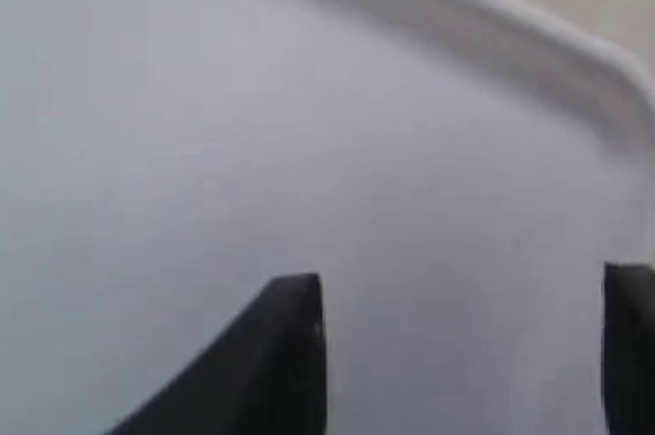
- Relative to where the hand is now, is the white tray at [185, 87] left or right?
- Left.
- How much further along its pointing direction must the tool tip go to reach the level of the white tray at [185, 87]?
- Approximately 8cm.
